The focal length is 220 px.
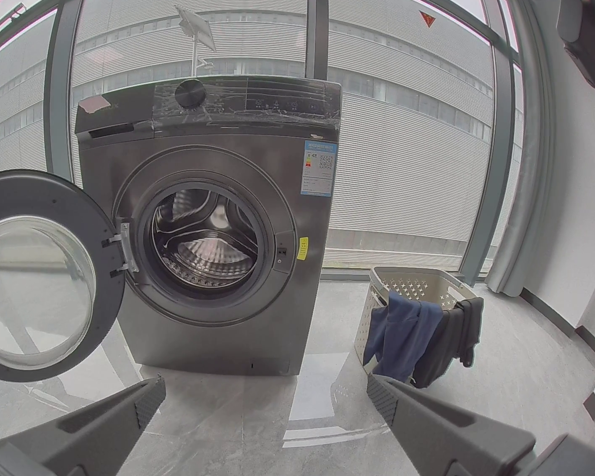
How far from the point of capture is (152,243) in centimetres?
51.6

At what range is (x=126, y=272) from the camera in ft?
1.510

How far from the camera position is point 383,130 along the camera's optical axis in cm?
124.6

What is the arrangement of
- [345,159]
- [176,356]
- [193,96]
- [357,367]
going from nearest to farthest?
[193,96] < [176,356] < [357,367] < [345,159]

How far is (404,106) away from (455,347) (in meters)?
1.318

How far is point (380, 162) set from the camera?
4.292 ft

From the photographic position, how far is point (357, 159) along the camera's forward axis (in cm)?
127.7

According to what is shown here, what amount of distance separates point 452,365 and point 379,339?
542 mm

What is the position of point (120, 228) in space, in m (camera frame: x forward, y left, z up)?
(0.428, 0.429, 0.036)

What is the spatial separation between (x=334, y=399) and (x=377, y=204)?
1.151 meters

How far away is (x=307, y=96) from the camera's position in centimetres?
40.3

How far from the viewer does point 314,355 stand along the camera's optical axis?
2.595ft

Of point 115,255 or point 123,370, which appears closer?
point 115,255

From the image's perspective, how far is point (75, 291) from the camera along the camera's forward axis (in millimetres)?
283

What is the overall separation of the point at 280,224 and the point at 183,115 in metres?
0.307

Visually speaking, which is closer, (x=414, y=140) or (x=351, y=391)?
(x=351, y=391)

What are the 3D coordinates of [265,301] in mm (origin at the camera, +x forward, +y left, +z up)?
(545, 82, -164)

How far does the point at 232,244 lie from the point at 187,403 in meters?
0.562

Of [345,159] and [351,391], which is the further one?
[345,159]

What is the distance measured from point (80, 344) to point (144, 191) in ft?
1.324

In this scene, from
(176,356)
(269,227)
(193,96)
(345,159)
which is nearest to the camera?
(193,96)

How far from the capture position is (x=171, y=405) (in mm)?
473

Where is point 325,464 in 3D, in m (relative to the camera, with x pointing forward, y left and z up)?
(0.394, -0.102, -0.587)
